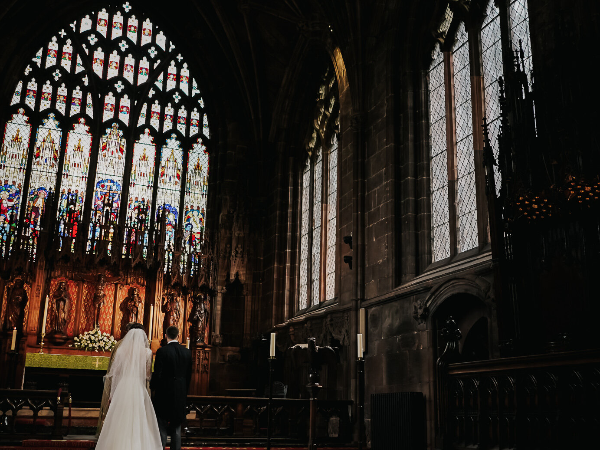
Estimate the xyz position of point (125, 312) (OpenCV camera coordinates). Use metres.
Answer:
(-4.63, 2.31, 16.45)

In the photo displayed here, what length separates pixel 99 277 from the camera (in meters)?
16.3

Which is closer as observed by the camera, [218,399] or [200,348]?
[218,399]

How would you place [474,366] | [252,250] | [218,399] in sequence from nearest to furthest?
[474,366], [218,399], [252,250]

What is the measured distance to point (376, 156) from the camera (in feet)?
43.5

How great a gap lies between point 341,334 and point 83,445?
6051 mm

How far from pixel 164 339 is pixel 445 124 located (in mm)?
6919

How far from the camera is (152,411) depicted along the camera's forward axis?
303 inches

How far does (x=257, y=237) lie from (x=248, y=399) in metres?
8.26

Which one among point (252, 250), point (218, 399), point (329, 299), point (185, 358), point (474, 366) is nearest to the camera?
point (474, 366)

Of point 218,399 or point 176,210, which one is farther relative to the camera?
point 176,210

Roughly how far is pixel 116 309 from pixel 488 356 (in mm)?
10364

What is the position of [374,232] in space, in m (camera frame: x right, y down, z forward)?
(1.53, 0.16, 12.86)

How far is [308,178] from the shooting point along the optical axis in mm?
17603

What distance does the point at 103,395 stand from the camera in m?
8.14

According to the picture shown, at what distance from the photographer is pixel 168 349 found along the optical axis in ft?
27.5

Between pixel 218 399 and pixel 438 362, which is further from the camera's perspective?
pixel 218 399

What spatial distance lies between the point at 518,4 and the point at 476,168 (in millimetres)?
2763

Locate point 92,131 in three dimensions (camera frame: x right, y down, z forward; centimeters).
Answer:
(-610, -275, 1829)

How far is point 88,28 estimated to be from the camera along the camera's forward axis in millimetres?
19073

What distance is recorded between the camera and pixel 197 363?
16.7 meters

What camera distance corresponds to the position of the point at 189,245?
706 inches

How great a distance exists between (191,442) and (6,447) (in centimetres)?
280
